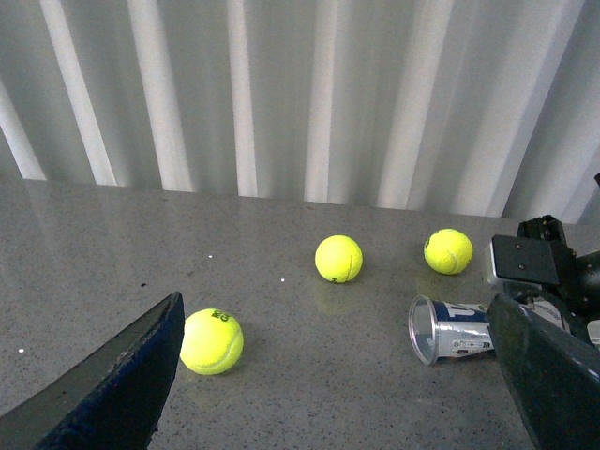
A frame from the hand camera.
**After a 50 centimeters push forward along its pointing axis, is the end effector still shy of the yellow ball at (x=213, y=337)? Answer in JSON.**
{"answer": false}

**Left/right offset of the yellow ball at (x=213, y=337) with respect to the end effector? In centimetres, please. Answer in JSON. Positive means right.**
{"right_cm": -9.3}

